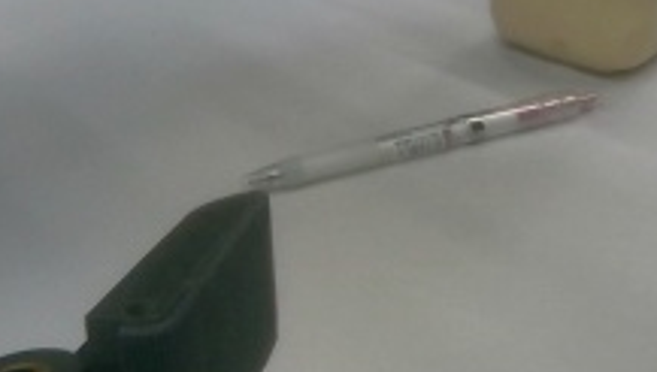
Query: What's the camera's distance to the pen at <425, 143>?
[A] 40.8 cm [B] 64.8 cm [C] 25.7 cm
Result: [C]
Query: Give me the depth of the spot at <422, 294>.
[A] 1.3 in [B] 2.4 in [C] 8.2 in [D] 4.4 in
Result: [C]
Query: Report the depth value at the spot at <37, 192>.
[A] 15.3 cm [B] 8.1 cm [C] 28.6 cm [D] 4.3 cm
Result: [C]
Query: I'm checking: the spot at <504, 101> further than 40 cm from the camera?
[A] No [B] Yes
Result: [A]
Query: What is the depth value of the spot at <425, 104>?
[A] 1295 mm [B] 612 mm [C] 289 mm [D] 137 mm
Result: [C]
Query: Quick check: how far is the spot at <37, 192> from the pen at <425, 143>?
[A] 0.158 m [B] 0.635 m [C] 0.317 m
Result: [A]
